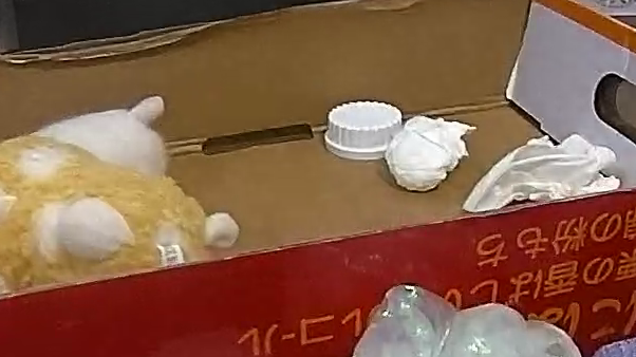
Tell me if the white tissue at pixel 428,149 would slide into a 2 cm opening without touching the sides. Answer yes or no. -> No.
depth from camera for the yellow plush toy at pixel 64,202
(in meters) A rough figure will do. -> 0.27 m.
